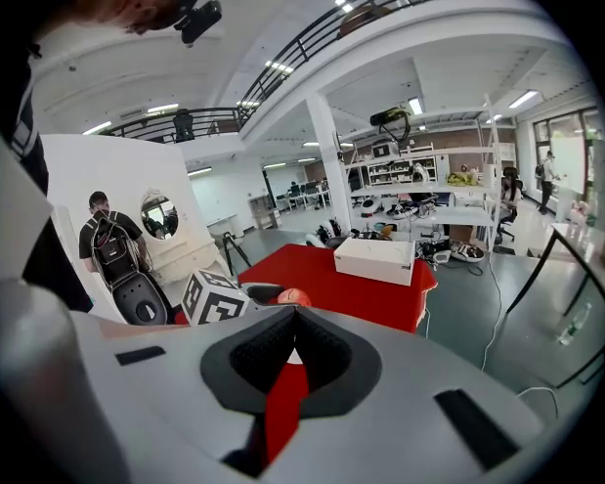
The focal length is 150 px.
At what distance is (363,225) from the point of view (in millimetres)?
2519

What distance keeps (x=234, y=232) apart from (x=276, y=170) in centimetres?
268.2

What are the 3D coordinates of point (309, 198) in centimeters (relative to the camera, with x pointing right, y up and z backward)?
(24.9, 155.7, -520.0)

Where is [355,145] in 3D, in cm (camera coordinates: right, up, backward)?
(91.8, 167.2, -219.8)

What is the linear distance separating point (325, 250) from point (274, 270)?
261 millimetres

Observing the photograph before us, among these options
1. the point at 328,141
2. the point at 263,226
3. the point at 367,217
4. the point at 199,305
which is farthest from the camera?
the point at 263,226

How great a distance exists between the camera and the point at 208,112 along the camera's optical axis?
8.597 ft

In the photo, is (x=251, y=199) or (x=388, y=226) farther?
(x=251, y=199)

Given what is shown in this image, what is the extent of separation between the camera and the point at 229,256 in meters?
2.435

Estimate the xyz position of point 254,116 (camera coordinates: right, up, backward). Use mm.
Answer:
(-1024, 2676, -2494)

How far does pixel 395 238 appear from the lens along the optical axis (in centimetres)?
210.1

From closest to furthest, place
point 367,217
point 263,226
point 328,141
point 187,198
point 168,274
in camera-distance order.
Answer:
point 168,274, point 187,198, point 328,141, point 367,217, point 263,226

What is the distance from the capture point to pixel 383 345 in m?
0.058

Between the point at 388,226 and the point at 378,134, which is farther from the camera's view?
the point at 388,226

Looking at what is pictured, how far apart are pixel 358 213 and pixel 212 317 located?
256.4cm

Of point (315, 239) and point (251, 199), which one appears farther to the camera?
point (251, 199)

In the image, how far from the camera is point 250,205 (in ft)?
15.804

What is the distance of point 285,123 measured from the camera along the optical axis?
2.599 metres

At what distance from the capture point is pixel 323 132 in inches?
73.03

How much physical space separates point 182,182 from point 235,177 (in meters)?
3.209

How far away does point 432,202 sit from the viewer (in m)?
1.657

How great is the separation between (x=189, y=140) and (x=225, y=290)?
14.568 ft

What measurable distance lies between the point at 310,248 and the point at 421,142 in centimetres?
656.7
